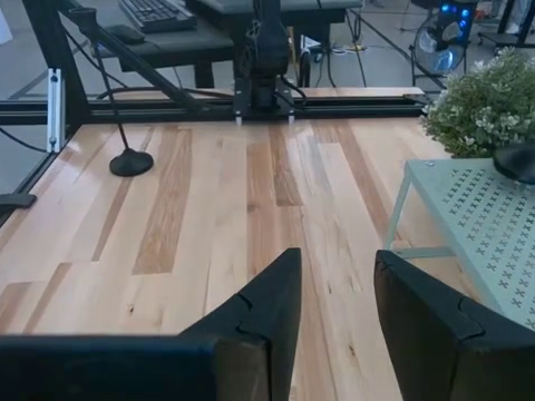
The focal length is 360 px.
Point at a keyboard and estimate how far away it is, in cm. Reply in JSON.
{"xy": [156, 16], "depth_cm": 97.6}
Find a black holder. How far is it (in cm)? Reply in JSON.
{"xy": [533, 163], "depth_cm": 34.6}
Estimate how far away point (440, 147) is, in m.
0.685
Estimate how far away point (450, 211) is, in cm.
31.2
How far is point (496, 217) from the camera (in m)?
0.307
